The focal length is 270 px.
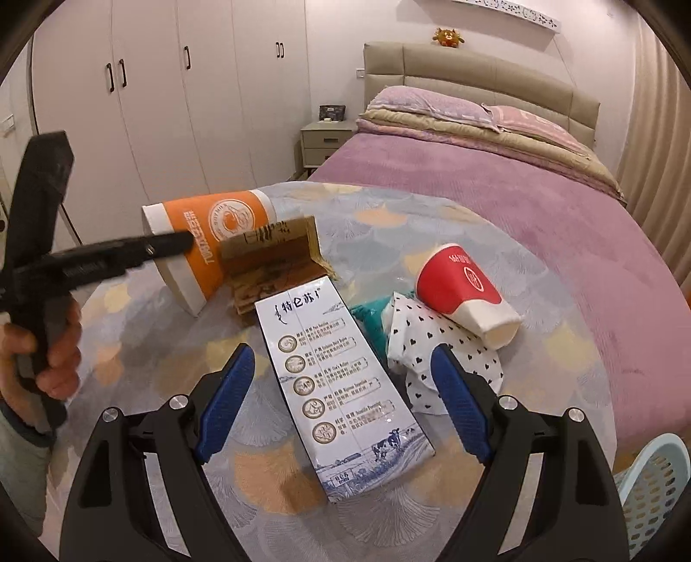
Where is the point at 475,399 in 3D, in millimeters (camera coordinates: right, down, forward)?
(43, 39, 75)

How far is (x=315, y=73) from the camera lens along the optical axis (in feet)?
5.741

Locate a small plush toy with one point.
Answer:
(448, 36)

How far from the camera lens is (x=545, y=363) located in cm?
15.7

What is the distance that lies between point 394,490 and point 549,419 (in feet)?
0.328

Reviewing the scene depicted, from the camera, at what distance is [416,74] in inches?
55.59

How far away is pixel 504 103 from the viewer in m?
1.299

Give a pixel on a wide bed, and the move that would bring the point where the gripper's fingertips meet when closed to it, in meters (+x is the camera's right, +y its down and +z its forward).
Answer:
[497,203], offset (0.485, -0.287, 0.595)

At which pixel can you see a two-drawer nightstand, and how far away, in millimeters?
[322, 142], 1839 millimeters

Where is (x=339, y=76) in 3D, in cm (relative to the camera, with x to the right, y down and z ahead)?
(-5.1, -170.3, 172.2)

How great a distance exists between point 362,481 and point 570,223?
1001mm

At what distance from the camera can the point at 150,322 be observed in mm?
206

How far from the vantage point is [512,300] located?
0.202 metres

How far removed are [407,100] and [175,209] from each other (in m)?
1.479

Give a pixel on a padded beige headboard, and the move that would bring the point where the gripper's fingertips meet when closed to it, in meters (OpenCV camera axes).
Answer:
(476, 77), offset (0.915, -1.471, 1.153)

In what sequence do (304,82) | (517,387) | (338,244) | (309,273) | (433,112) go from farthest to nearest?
1. (304,82)
2. (433,112)
3. (338,244)
4. (309,273)
5. (517,387)

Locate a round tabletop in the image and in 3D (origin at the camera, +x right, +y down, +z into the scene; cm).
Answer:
(432, 225), at (9.6, -6.3, 27.8)

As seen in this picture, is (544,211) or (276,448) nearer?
(276,448)

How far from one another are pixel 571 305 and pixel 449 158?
1.011m

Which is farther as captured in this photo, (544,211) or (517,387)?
(544,211)

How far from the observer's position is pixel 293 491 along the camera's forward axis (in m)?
0.118

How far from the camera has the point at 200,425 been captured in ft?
0.211
